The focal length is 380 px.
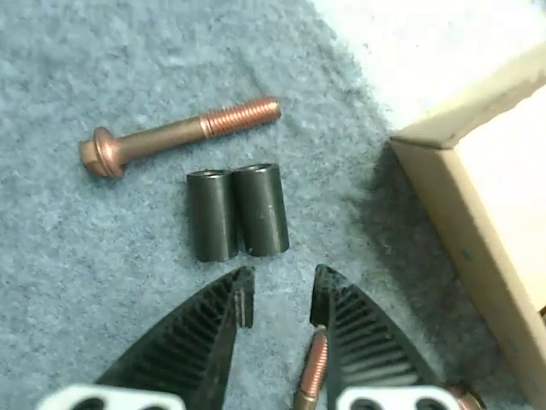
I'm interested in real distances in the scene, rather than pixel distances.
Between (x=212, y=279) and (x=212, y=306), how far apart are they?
64 mm

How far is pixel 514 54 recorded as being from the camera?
0.498 ft

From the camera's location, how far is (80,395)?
0.069 m

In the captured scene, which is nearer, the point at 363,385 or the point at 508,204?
the point at 363,385

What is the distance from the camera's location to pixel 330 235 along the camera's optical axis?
16.6 centimetres

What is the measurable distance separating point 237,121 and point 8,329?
139 millimetres

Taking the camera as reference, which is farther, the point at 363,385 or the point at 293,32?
the point at 293,32

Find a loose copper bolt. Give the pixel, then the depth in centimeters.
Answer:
[180,136], 14.5 centimeters

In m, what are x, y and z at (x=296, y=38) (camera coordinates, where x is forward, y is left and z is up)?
(0.148, -0.005, 0.064)

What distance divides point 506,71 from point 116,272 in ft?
0.567

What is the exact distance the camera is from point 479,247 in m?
0.122

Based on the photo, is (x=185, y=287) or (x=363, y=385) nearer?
(x=363, y=385)

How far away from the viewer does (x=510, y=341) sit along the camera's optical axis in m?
0.153

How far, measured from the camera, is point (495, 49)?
151 millimetres

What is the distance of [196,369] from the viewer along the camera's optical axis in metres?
0.083

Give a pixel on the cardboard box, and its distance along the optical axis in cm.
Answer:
(461,214), 12.2 cm

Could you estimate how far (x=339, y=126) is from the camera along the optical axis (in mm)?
156

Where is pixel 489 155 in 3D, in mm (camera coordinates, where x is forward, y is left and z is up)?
(158, -84, 20)

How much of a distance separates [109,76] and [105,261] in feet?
0.250
